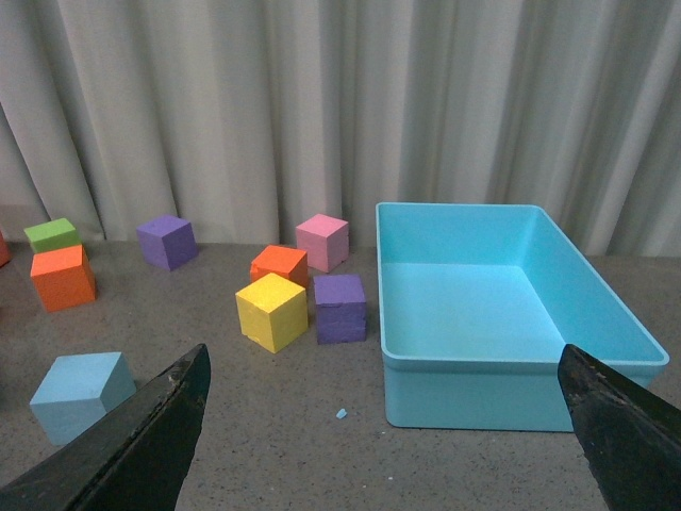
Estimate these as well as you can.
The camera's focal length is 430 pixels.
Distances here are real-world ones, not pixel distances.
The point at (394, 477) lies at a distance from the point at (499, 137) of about 498 millimetres.
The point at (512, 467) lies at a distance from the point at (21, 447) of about 450 millimetres.
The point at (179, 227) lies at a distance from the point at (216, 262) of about 78 millimetres.
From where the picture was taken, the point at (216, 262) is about 679 millimetres away.
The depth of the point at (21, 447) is 393 millimetres.
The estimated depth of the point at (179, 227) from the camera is 655 millimetres.
